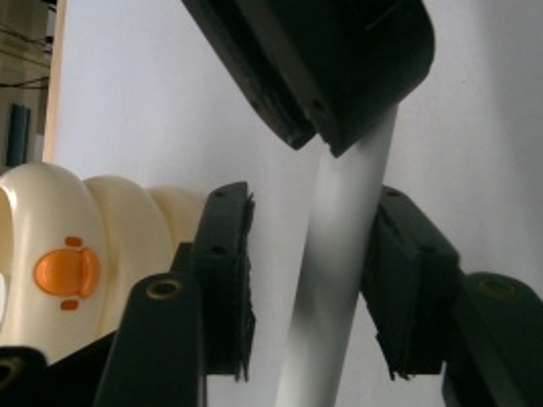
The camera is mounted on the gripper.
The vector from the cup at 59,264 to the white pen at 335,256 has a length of 0.115 meters.
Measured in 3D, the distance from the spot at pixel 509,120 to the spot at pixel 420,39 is 0.088 meters.
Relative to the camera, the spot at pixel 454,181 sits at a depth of 0.150 meters.
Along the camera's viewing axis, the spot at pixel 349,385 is 0.169 meters out.
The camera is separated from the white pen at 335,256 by 0.077 meters.
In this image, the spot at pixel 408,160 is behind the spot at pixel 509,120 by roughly 0.023 meters.
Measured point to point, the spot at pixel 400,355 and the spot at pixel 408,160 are 0.100 meters apart.
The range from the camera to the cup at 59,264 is 0.153 meters.
